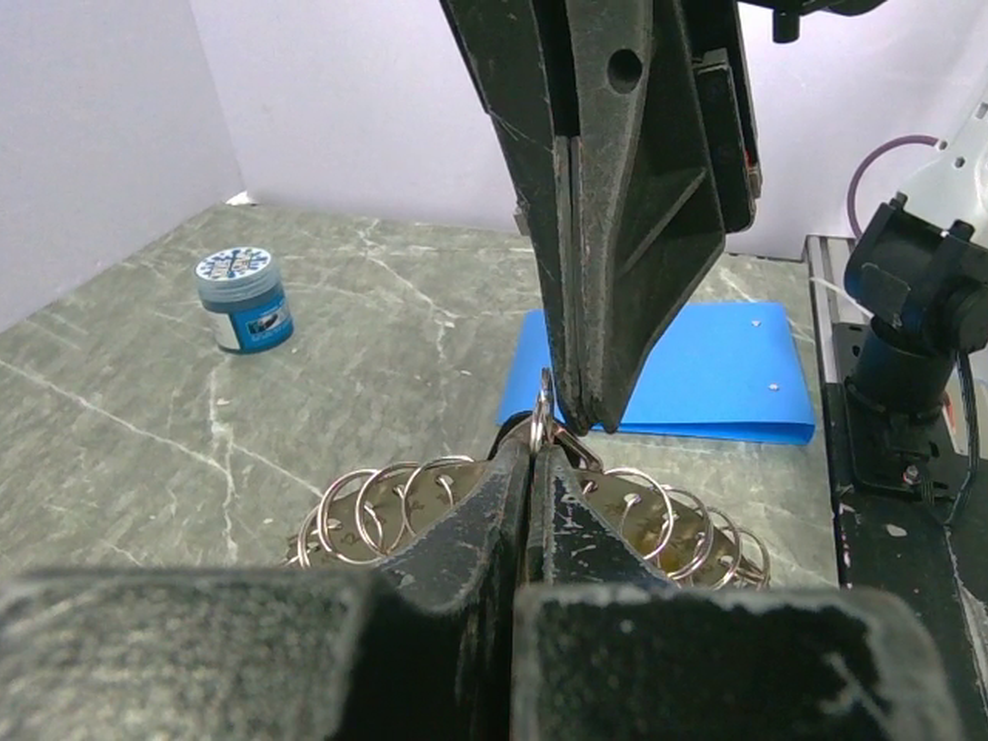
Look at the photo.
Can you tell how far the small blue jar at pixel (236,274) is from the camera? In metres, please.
0.531
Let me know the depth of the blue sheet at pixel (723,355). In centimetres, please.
52.9
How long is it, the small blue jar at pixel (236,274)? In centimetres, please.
8.9
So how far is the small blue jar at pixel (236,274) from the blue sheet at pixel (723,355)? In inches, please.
15.5
